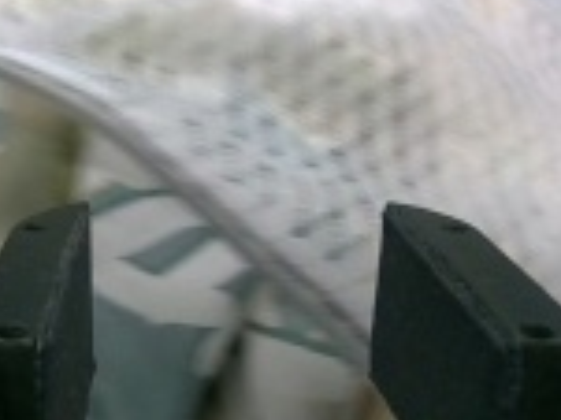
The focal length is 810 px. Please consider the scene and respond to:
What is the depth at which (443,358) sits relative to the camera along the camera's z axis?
8.5 centimetres

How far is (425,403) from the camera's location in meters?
0.089

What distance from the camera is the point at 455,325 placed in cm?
8.3

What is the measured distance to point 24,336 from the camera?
71 millimetres

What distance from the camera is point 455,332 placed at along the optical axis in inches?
3.27

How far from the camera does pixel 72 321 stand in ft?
0.272

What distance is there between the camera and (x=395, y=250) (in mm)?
98
